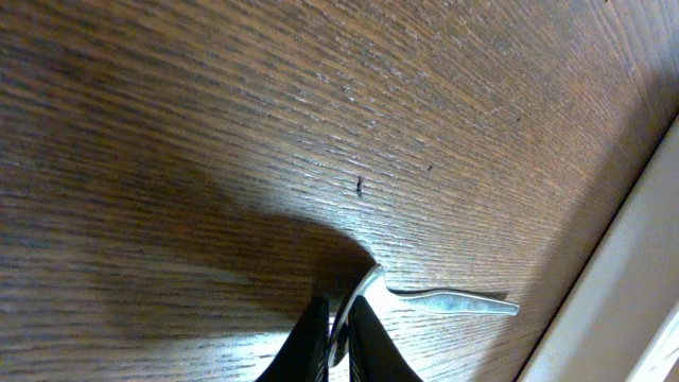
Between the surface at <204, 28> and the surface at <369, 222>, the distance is 6 cm.
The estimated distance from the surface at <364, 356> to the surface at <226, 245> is 4 cm.
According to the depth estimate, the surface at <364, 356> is 7 cm from the camera.
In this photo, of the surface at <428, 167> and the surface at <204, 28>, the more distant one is the surface at <428, 167>.
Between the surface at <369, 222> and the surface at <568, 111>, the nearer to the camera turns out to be the surface at <369, 222>.
